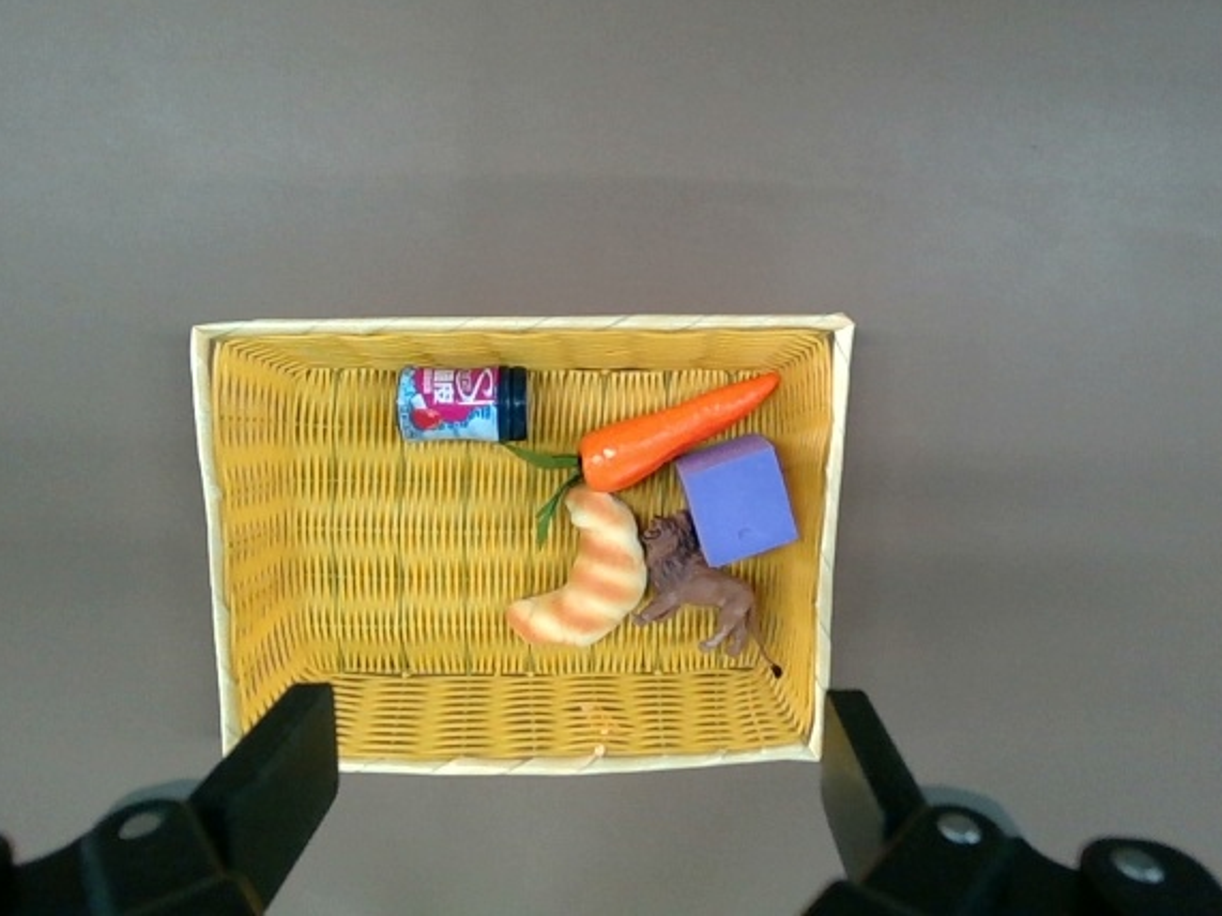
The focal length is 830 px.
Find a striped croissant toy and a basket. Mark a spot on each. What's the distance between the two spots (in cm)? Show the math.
Striped croissant toy: pixel (606, 583), depth: about 53.9 cm
Basket: pixel (373, 553), depth: about 56.6 cm
Gap across the image: about 16.1 cm
Depth gap = 56.6 - 53.9 = 2.7 cm
Total distance = sqrt(gap across the image^2 + depth gap^2) = sqrt(16.1^2 + 2.7^2) = 16.3 cm
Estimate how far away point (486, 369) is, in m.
0.518
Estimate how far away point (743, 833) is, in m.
0.613
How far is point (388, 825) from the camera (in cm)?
59.6
